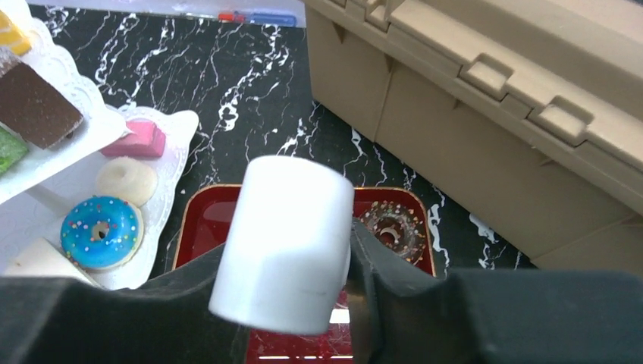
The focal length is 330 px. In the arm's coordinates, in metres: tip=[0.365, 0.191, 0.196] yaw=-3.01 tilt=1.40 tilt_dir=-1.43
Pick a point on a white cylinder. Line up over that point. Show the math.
White cylinder: pixel (280, 280)
Spot straight below the gripper: (312, 302)
Gap right in the image ≈ -0.003 m
Gap up in the image ≈ -0.039 m (as if seen from straight overhead; perspective puts the point's pixel above the landing spot)
Image right, in the arm's axes = (cos(yaw), sin(yaw)) = (cos(-3.01), sin(-3.01)) = (-0.991, -0.131)
Image up, in the arm's axes = (-sin(yaw), cos(yaw)) = (0.131, -0.991)
Move = gap right * image right + gap up * image up = -0.003 * (-0.991, -0.131) + (-0.039) * (0.131, -0.991) = (-0.002, 0.039) m
Goal = tip + move = (0.365, 0.191) + (-0.002, 0.039) = (0.363, 0.230) m
Length of the move = sqrt((-0.002)^2 + 0.039^2) = 0.039 m
Lined up to begin with (within 0.02 m)? 0.039 >= 0.02, so no
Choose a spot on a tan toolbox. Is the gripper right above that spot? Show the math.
Tan toolbox: pixel (490, 86)
Spot straight below the gripper: (312, 302)
Gap right in the image ≈ 0.111 m
Gap up in the image ≈ 0.091 m
Image right, in the arm's axes = (cos(yaw), sin(yaw)) = (cos(-3.01), sin(-3.01)) = (-0.991, -0.131)
Image up, in the arm's axes = (-sin(yaw), cos(yaw)) = (0.131, -0.991)
Move = gap right * image right + gap up * image up = 0.111 * (-0.991, -0.131) + 0.091 * (0.131, -0.991) = (-0.098, -0.105) m
Goal = tip + move = (0.365, 0.191) + (-0.098, -0.105) = (0.267, 0.086) m
Length of the move = sqrt((-0.098)^2 + (-0.105)^2) = 0.144 m
Lined up (within 0.02 m)? 0.144 >= 0.02, so no
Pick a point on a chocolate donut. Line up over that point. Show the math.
Chocolate donut: pixel (389, 219)
Spot straight below the gripper: (312, 302)
Gap right in the image ≈ 0.073 m
Gap up in the image ≈ 0.069 m
Image right, in the arm's axes = (cos(yaw), sin(yaw)) = (cos(-3.01), sin(-3.01)) = (-0.991, -0.131)
Image up, in the arm's axes = (-sin(yaw), cos(yaw)) = (0.131, -0.991)
Move = gap right * image right + gap up * image up = 0.073 * (-0.991, -0.131) + 0.069 * (0.131, -0.991) = (-0.063, -0.078) m
Goal = tip + move = (0.365, 0.191) + (-0.063, -0.078) = (0.302, 0.113) m
Length of the move = sqrt((-0.063)^2 + (-0.078)^2) = 0.100 m
Lined up to begin with (within 0.02 m)? 0.100 >= 0.02, so no
